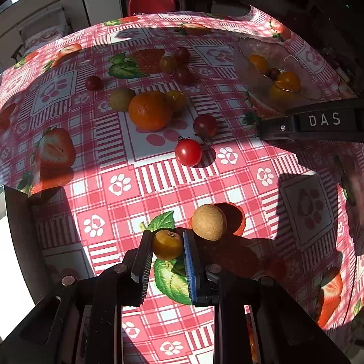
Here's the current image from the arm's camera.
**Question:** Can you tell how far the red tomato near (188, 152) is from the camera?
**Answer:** 13.2 cm

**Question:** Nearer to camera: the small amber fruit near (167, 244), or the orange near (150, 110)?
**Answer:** The small amber fruit

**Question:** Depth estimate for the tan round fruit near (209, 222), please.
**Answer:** 11.5 cm

